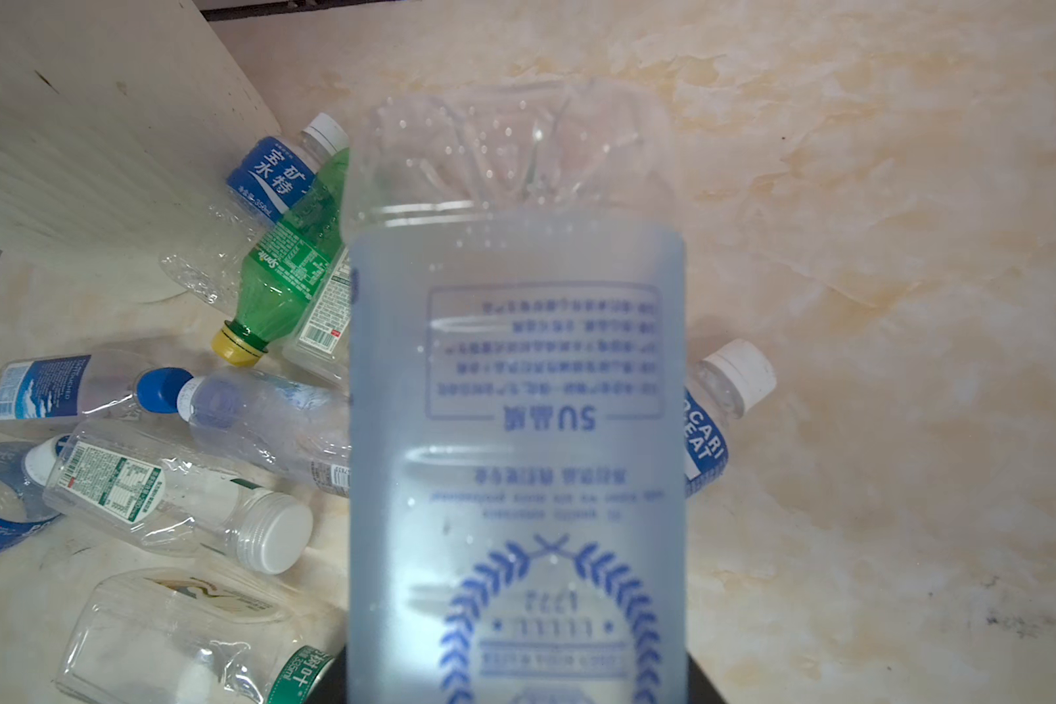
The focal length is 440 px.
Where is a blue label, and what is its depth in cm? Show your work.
Position in the image: (271, 179)
Endpoints: (249, 204), (294, 154)
Apparent span = √((294 − 249)² + (204 − 154)²) = 67 px
Actual span ≈ 4.7 cm
Depth = focal length × actual span ÷ apparent span = 440 × 4.7 ÷ 67 = 30.9 cm
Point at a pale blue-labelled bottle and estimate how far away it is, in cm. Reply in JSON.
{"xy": [516, 601], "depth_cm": 5.6}
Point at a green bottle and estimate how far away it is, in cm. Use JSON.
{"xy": [288, 258], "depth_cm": 28.8}
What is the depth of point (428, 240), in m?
0.063
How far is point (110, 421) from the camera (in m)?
0.292
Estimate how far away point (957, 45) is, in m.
0.283
